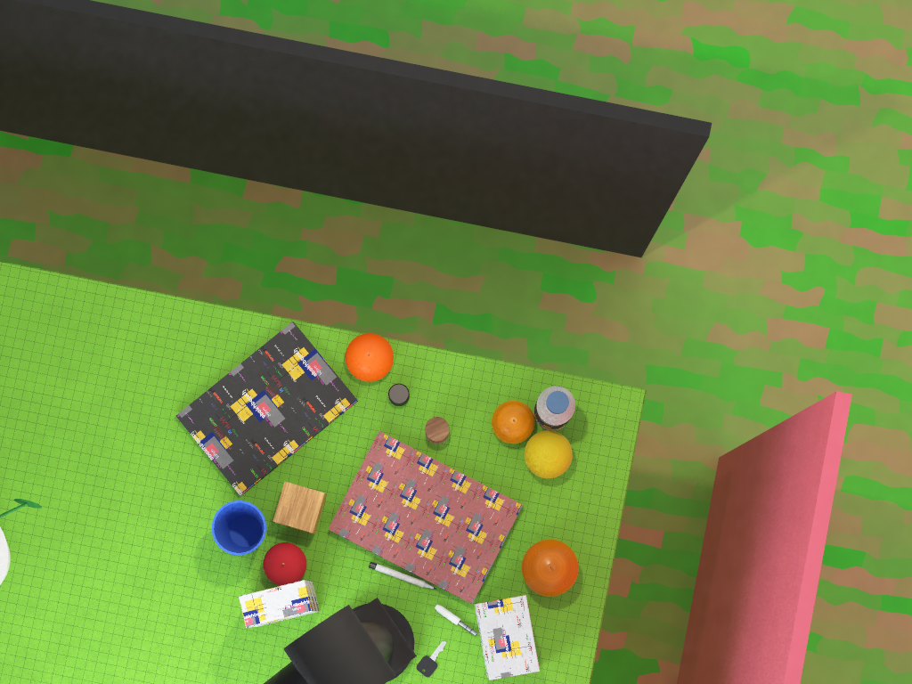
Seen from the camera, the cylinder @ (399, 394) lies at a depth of 3.2 meters.
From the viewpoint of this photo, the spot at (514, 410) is 3.1 meters away.
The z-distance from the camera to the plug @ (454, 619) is 3.1 meters.
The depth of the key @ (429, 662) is 3.1 meters.
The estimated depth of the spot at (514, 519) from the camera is 3.1 meters.
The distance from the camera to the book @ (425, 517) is 3.1 meters.
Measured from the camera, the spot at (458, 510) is 3.1 meters away.
